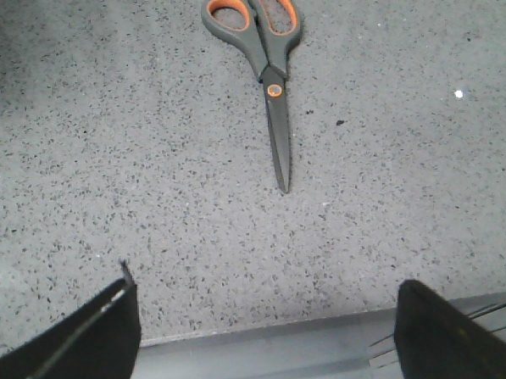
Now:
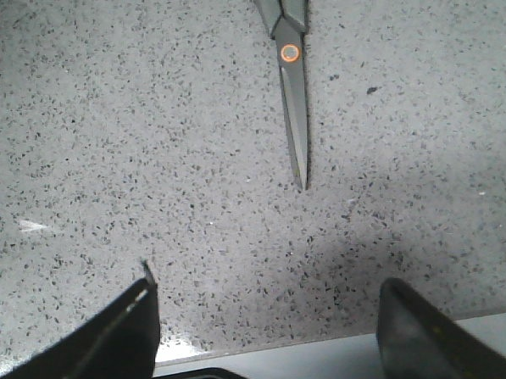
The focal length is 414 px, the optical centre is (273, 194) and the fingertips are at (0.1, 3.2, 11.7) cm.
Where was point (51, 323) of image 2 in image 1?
[42, 302]
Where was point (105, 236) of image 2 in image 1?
[104, 226]
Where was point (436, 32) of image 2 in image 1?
[387, 86]
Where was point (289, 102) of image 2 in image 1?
[274, 126]
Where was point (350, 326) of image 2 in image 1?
[328, 307]
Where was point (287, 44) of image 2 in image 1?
[272, 84]
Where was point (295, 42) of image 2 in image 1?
[279, 83]
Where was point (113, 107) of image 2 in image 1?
[123, 123]
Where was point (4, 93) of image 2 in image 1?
[25, 107]
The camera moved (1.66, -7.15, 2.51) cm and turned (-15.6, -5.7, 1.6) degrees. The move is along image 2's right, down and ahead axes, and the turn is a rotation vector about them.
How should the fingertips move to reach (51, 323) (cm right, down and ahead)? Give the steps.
Same point in image 1: (42, 302)
Lens distortion: small
Corrected for the turn = (42, 302) rotated by (15.6, 5.7, -1.6) degrees = (101, 190)
Parallax in y = 190 − 323 = -133 px
Pixels from centre = 190 − 194 = -4 px
Depth = (focal length × move down − pixels from centre × move ahead) / parallax = (414 × (-7.15) − (-4) × 2.51) / (-133) = (-2960.1 − (-10.04)) / (-133) = -2950.06 / (-133) = 22.2 cm
Right of the camera ≈ -11.8 cm
Down from the camera ≈ 6.8 cm
Offset = (right, down, depth) − fingertips = (-11.8, 6.8, 22.2) − (0.1, 3.2, 11.7) = (-11.9, 3.6, 10.5) cm
Between the fingers? no
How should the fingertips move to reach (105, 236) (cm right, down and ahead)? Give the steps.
Same point in image 1: (104, 226)
Lens distortion: small
Corrected for the turn = (104, 226) rotated by (15.6, 5.7, -1.6) degrees = (148, 117)
Parallax in y = 117 − 236 = -119 px
Pixels from centre = 117 − 194 = -77 px
Depth = (focal length × move down − pixels from centre × move ahead) / parallax = (414 × (-7.15) − (-77) × 2.51) / (-119) = (-2960.1 − (-193.27)) / (-119) = -2766.83 / (-119) = 23.3 cm
Right of the camera = (x − centre x) × depth / focal length = (105 − 273) × 23.3 / 414 = -9.5 cm
Down from the camera = (y − centre y) × depth / focal length = (236 − 194) × 23.3 / 414 = 2.4 cm
Offset = (right, down, depth) − fingertips = (-9.5, 2.4, 23.3) − (0.1, 3.2, 11.7) = (-9.6, -0.8, 11.6) cm
Between the fingers? no
